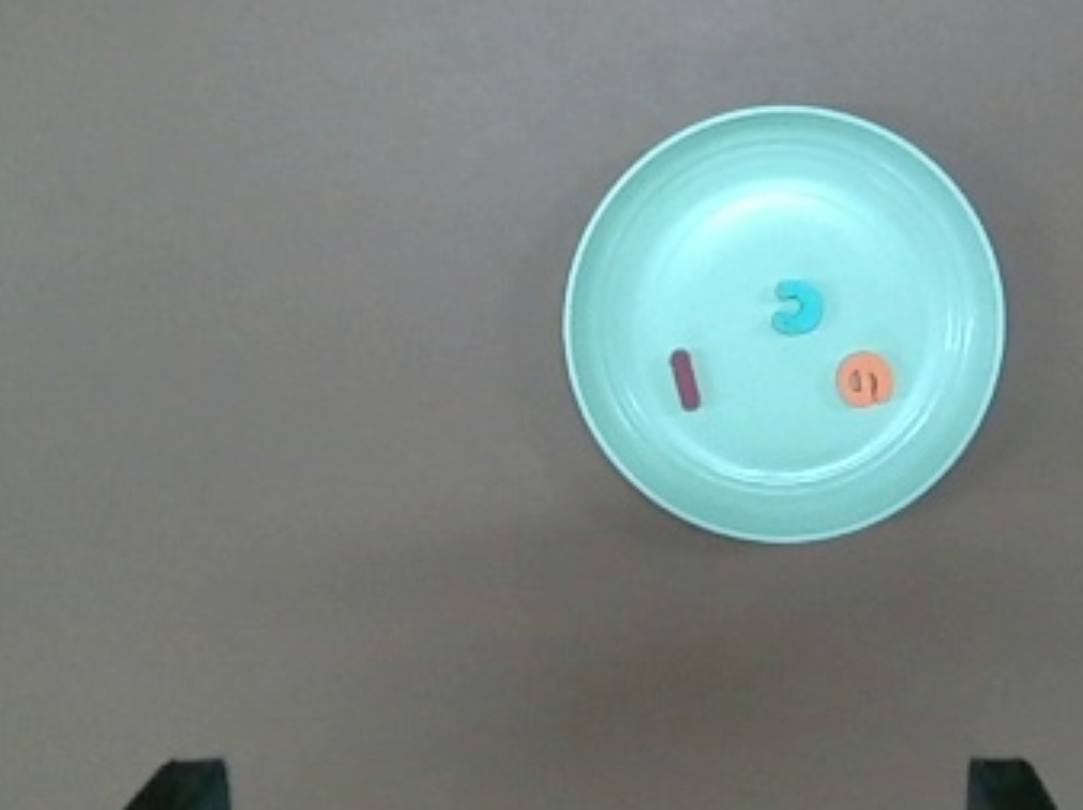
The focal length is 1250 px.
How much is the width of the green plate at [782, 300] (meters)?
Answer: About 0.196 m
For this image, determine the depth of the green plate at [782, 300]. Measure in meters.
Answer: About 0.577 m
